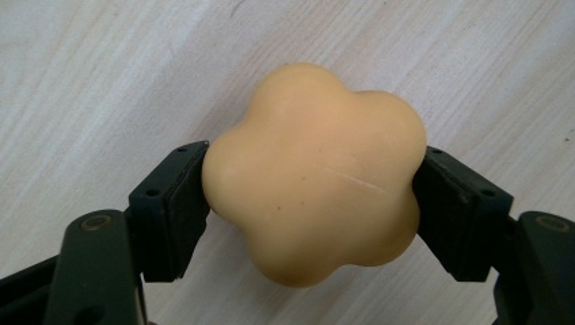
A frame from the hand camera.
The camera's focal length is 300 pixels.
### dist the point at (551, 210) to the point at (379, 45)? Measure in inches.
~4.4 in

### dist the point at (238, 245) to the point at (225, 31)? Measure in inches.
~3.5 in

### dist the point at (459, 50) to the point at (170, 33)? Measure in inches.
~4.8 in

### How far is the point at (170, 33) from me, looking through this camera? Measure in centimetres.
~11.8 cm

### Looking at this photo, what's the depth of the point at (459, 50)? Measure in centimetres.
~12.8 cm

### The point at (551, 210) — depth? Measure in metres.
~0.136 m

